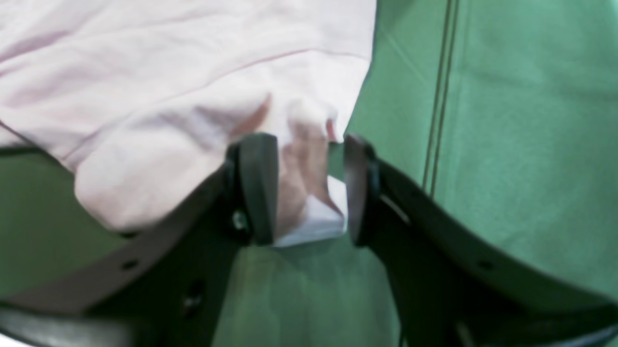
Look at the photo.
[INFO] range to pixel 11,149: 198 mm
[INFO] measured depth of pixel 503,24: 202 mm
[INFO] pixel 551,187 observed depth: 181 mm
